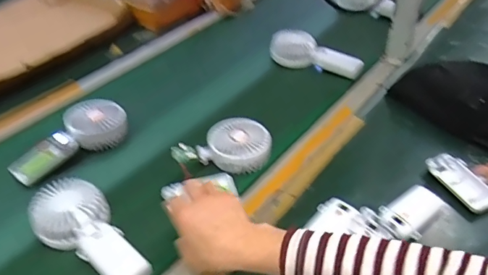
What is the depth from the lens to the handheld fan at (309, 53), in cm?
84.5
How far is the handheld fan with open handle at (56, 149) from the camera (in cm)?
66.1
